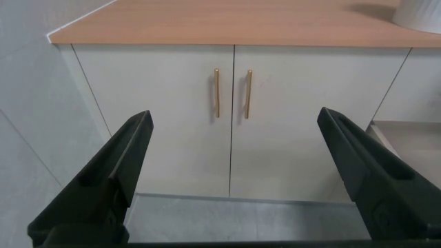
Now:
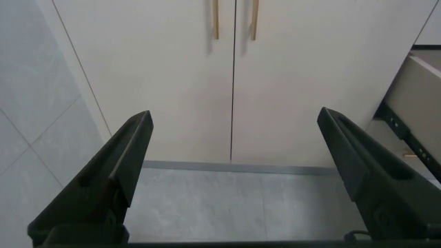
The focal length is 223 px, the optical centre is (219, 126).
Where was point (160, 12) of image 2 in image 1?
[173, 96]
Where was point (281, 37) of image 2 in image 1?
[269, 114]
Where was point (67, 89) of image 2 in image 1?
[95, 147]
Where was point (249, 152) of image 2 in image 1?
[244, 190]
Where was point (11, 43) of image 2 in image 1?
[60, 127]
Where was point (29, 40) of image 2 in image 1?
[71, 120]
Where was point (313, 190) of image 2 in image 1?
[300, 219]
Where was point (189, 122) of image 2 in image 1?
[194, 168]
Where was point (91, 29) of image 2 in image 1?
[117, 105]
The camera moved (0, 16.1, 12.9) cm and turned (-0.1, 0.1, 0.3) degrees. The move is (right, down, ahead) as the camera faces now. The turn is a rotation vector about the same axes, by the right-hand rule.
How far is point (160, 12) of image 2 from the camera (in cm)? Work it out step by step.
Same point in image 1: (173, 96)
Lens distortion: small
Without the rotation = (173, 96) rotated by (0.1, -0.1, -0.3) degrees = (172, 96)
Parallax in y = 96 - 12 = 84 px
Pixels from centre = 96 - 126 = -30 px
Depth = (focal length * move down - pixels from centre * move ahead) / parallax = (223 * 16.1 - (-30) * 12.9) / 84 = (3590.3 - (-387)) / 84 = 3977.3 / 84 = 47.3 cm
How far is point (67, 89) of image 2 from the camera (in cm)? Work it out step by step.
Same point in image 1: (95, 147)
Lens distortion: small
Without the rotation = (95, 147) rotated by (0.1, -0.1, -0.3) degrees = (95, 147)
Parallax in y = 147 - 89 = 58 px
Pixels from centre = 147 - 126 = 21 px
Depth = (focal length * move down - pixels from centre * move ahead) / parallax = (223 * 16.1 - 21 * 12.9) / 58 = (3590.3 - 270.9) / 58 = 3319.4 / 58 = 57.2 cm
